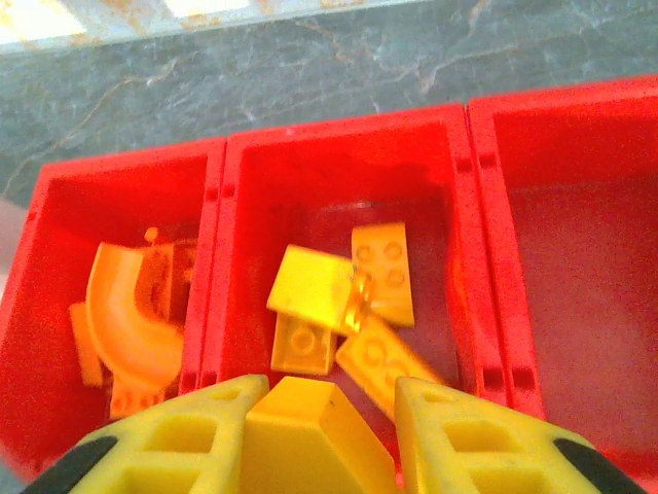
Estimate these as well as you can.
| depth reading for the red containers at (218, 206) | 19.7cm |
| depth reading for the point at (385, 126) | 19.3cm |
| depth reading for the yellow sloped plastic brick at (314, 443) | 6.8cm |
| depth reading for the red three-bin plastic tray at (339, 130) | 19.9cm |
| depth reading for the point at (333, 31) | 33.0cm |
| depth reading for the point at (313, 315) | 18.8cm |
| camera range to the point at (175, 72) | 35.7cm |
